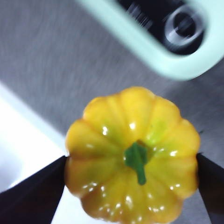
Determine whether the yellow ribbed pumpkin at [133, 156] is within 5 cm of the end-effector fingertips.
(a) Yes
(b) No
(a)
